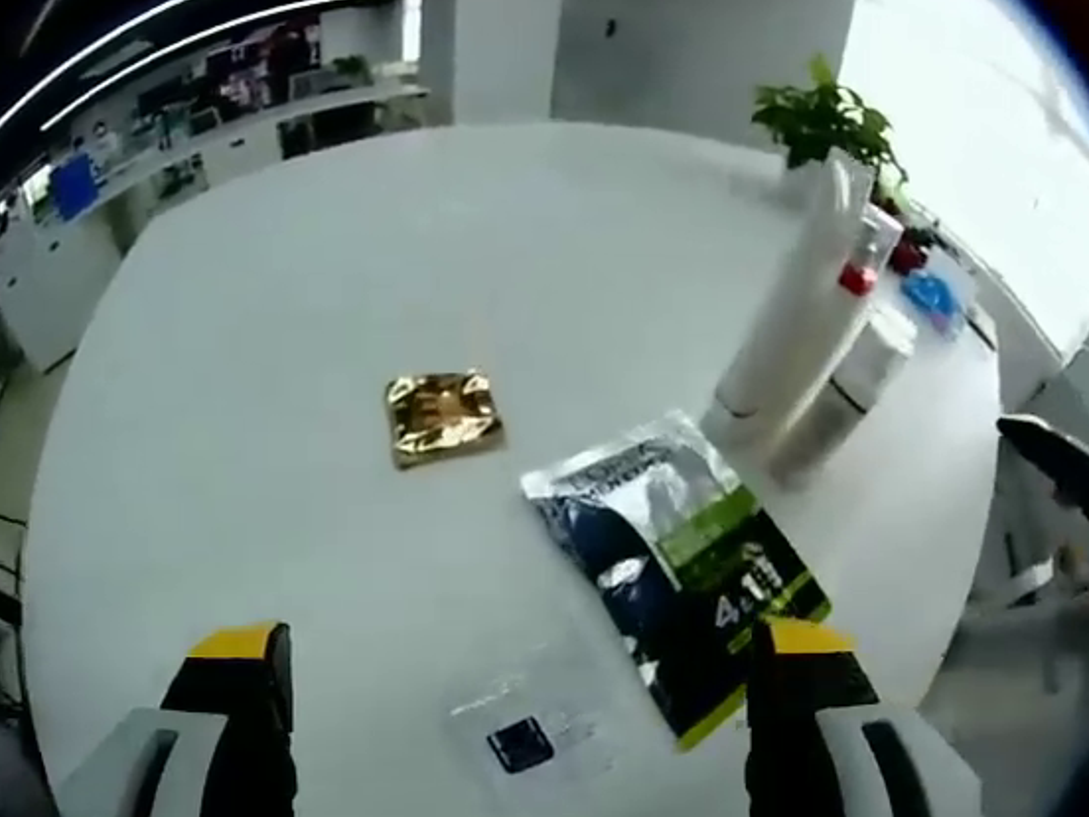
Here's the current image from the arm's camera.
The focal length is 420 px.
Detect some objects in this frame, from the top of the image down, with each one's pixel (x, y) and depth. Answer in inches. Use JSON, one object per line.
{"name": "white bottle", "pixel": [790, 344], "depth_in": 6.5}
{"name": "gold foil packet", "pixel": [433, 417], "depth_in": 9.4}
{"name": "black green foil pouch", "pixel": [683, 559], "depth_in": 7.5}

